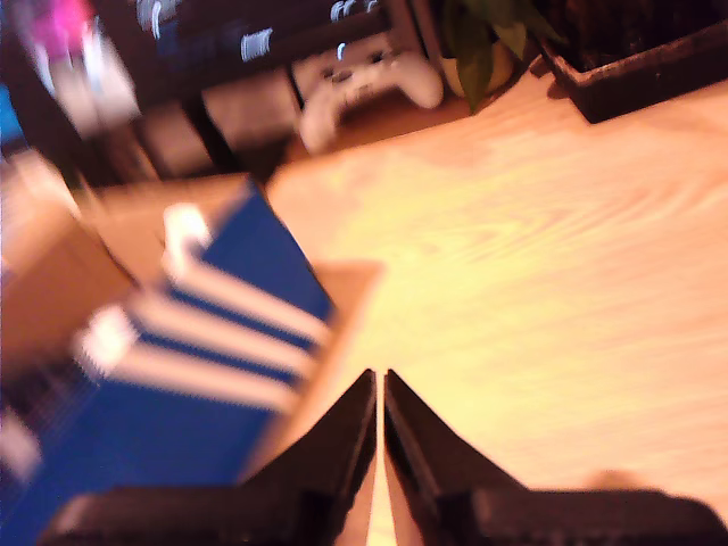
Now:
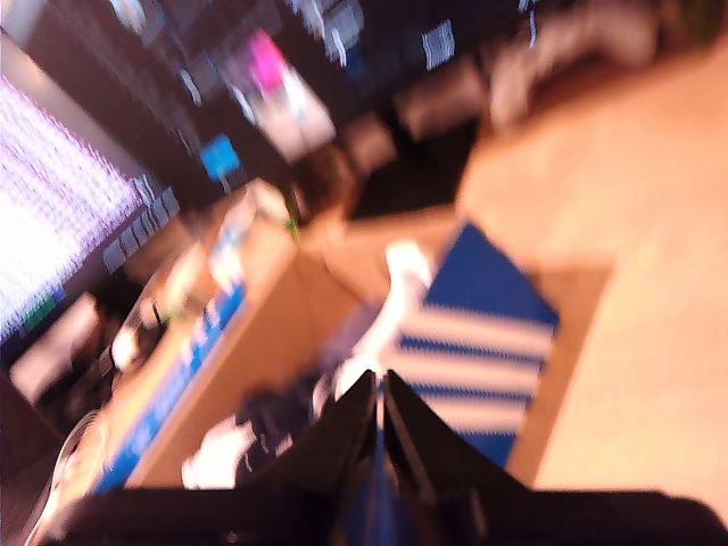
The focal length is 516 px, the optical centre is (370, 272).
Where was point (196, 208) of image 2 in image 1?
out of view
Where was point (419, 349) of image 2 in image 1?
[185, 305]
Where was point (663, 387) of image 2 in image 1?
[406, 364]
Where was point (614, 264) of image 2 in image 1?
[379, 269]
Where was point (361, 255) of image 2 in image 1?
[142, 226]
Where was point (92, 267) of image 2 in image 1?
out of view
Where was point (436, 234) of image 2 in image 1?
[223, 205]
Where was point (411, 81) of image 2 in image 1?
[225, 78]
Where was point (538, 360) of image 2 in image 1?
[307, 344]
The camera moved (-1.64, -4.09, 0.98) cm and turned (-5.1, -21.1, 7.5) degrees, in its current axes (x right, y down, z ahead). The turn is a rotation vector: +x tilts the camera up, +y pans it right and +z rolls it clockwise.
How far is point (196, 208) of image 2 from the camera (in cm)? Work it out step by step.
Match in image 1: out of view, so can't triangulate
Estimated depth: about 70.4 cm
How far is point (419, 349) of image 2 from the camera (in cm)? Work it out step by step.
Match in image 1: (185, 305)
Lens distortion: small
Without the rotation = (185, 305) rotated by (5.1, 21.1, -7.5) degrees = (385, 268)
Parallax in y = 268 - 349 = -81 px
Pixels from centre = 268 - 272 = -4 px
Depth = (focal length * move down - pixels from centre * move ahead) / parallax = (516 * (-4.09) - (-4) * 0.98) / (-81) = (-2110.44 - (-3.92)) / (-81) = -2106.52 / (-81) = 26.0 cm
